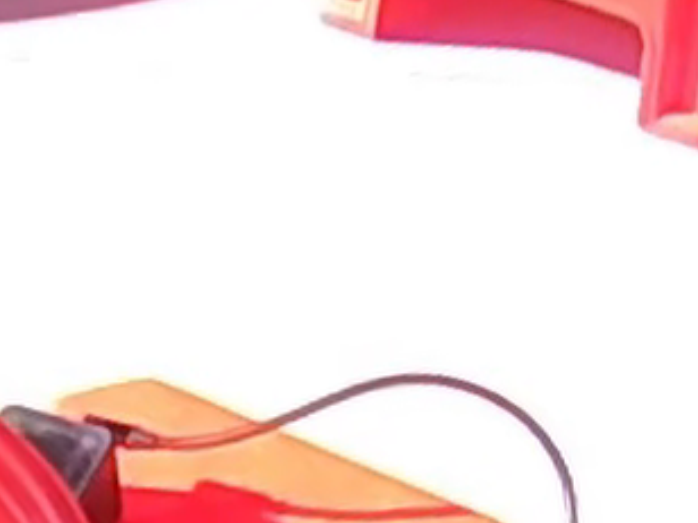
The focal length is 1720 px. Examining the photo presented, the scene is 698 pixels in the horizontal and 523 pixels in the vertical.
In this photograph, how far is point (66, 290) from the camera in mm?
1634

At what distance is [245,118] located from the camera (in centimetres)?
156.0

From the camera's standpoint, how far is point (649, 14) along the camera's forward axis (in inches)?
52.58

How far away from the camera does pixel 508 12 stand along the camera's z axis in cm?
139.9

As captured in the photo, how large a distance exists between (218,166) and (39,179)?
0.169m

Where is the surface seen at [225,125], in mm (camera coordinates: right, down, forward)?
(-114, -125, 1566)

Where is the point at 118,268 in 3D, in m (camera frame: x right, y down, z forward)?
(-0.221, 0.006, 1.639)

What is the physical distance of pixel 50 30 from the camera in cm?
147.9

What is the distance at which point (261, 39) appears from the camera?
151.0 centimetres

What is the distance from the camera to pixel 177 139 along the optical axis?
5.179ft

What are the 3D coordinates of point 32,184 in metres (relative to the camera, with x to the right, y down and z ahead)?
(-0.297, -0.072, 1.595)

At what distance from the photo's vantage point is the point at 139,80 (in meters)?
1.539

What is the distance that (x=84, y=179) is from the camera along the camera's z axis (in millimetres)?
1597

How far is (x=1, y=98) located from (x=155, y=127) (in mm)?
144
